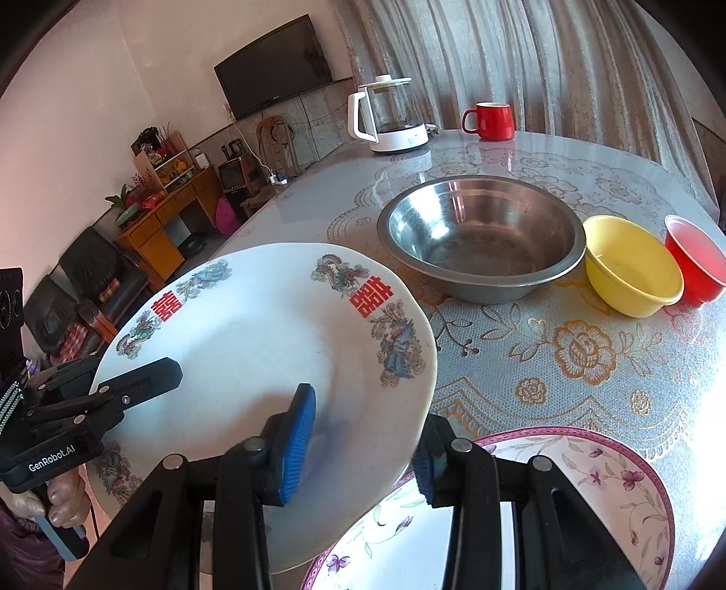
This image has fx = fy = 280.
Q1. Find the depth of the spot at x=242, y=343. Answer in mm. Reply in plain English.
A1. Looking through the camera, the spot at x=242, y=343 is about 164 mm away.

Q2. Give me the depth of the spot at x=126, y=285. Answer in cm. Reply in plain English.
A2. Looking through the camera, the spot at x=126, y=285 is about 177 cm away.

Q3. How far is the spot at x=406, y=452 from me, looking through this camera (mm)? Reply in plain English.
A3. The spot at x=406, y=452 lies at roughly 81 mm from the camera.

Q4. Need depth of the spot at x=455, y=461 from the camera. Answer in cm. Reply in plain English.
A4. Relative to the camera, the spot at x=455, y=461 sits at a depth of 7 cm.

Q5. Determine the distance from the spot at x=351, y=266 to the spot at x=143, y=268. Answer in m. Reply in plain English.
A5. The direct distance between the spot at x=351, y=266 and the spot at x=143, y=268 works out to 2.67 m.

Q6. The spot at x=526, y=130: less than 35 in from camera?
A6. No

